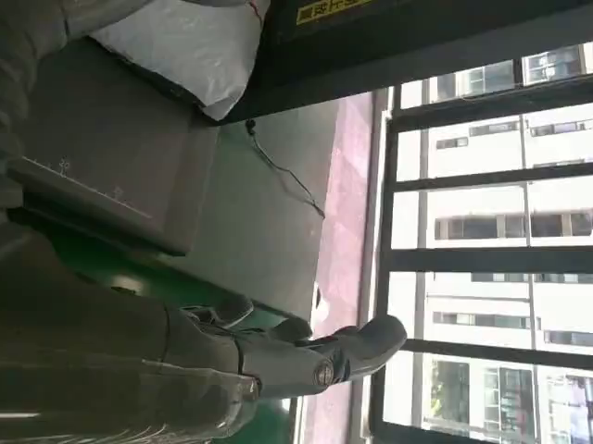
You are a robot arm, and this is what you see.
Where along the depth axis is the spot at pixel <491, 94>, counting from the camera (meters)?
Answer: 2.32 m
what depth is the spot at pixel <396, 252> at
Measure in meters.
Answer: 2.28 m
At what distance from the camera does the spot at pixel <158, 118> appear (meters)?
Answer: 0.36 m
Is the spot at pixel <416, 220> at less than 5.9 m from the camera? Yes or no?
Answer: yes
Tell me the depth offset from the spot at pixel <458, 63> to the spot at pixel <483, 200>. Measure in meters.
Answer: 2.10 m
Kindly provide the distance between the spot at pixel <483, 200> and the spot at pixel <491, 94>. Measure in meters.
Answer: 0.62 m
